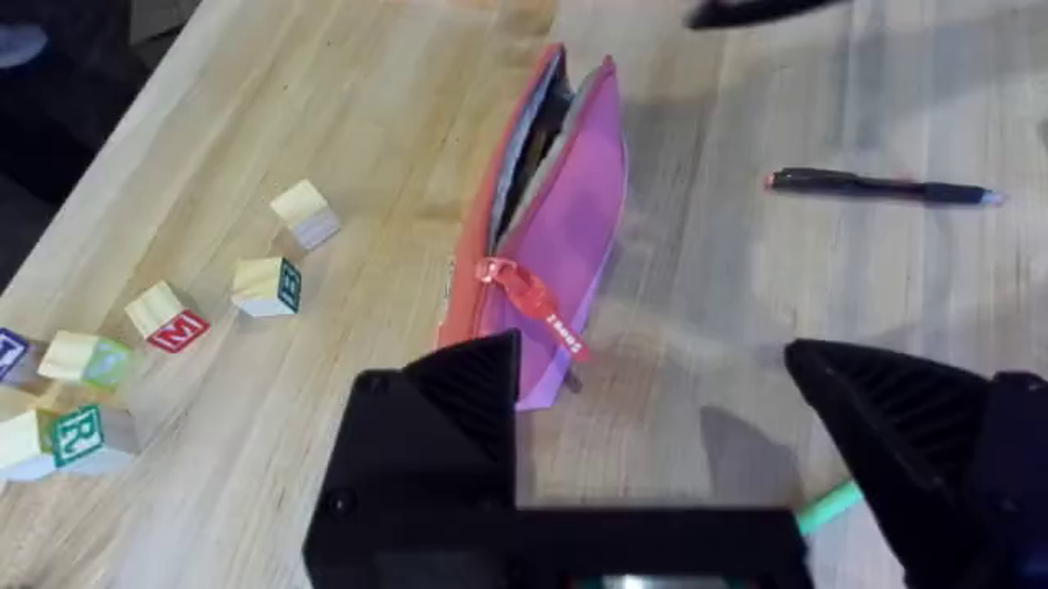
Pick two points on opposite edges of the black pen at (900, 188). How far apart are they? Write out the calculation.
True size ~ 14.5 cm
Endpoints: (768, 177), (1003, 198)
Apparent size = sqrt((1003 - 768)**2 + (198 - 177)**2) = 236 px
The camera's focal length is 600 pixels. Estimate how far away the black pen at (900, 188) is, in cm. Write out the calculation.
Distance = focal length * true size / apparent size = 600 * 14.5 / 236 = 36.9 cm
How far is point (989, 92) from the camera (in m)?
0.420
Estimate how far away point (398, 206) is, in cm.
42.4
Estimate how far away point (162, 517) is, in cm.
35.1
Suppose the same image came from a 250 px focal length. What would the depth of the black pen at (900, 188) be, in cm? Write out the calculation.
Distance = focal length * true size / apparent size = 250 * 14.5 / 236 = 15.4 cm
